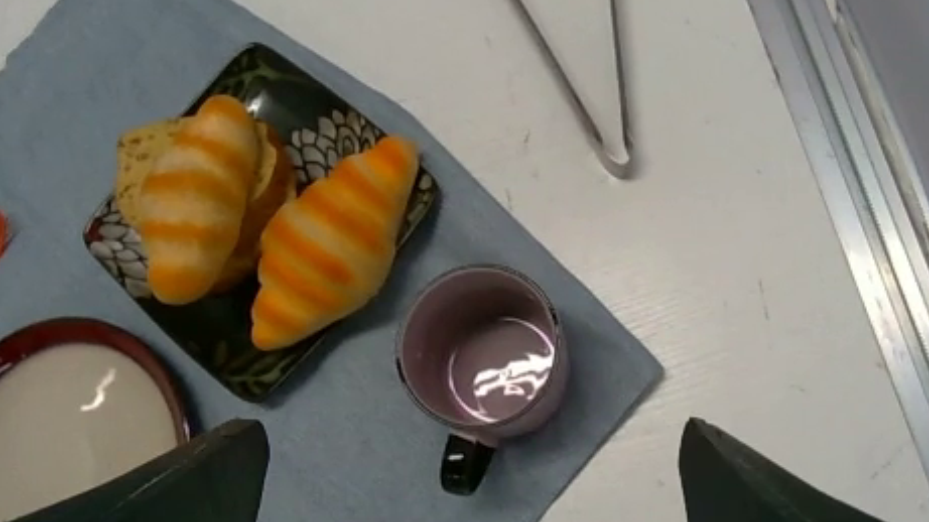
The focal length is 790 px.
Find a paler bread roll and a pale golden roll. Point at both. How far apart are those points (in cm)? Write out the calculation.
Paler bread roll: pixel (331, 238), depth ≈ 46.3 cm
Pale golden roll: pixel (196, 186), depth ≈ 46.4 cm
Offset in the image plane ≈ 8.6 cm
Depth offset = 46.4 - 46.3 = 0.1 cm
Straight-line distance = sqrt(offset in the image plane^2 + depth offset^2) = sqrt(8.6^2 + 0.1^2) = 8.6 cm
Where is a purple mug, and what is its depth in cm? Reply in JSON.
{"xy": [484, 363], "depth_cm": 49.8}
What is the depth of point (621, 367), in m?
0.480
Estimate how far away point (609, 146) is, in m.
0.514
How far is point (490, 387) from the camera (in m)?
0.495
